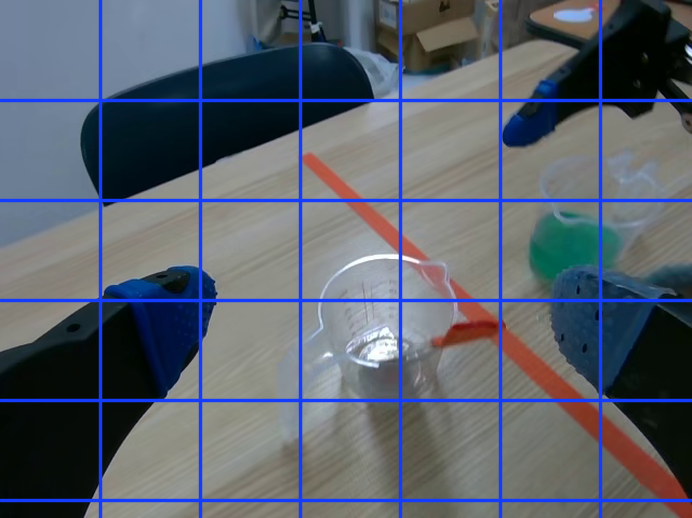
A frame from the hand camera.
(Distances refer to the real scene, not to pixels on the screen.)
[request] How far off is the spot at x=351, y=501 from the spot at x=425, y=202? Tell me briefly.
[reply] It comes to 31.8 cm.
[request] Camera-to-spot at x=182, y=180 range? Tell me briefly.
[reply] The depth is 55.2 cm.
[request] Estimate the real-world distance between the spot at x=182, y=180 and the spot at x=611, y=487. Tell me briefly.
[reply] The distance is about 54.3 cm.
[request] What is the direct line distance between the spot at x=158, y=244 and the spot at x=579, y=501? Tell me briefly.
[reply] About 45.1 cm.
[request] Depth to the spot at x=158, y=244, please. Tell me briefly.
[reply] Around 47.2 cm.
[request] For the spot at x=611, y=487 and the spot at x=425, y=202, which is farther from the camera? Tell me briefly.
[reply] It's the spot at x=425, y=202.
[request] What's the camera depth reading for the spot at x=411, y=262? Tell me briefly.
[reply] Maybe 31.0 cm.
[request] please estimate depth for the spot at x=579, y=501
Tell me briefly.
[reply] That's 27.2 cm.
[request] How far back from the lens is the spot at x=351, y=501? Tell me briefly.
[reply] The depth is 28.3 cm.
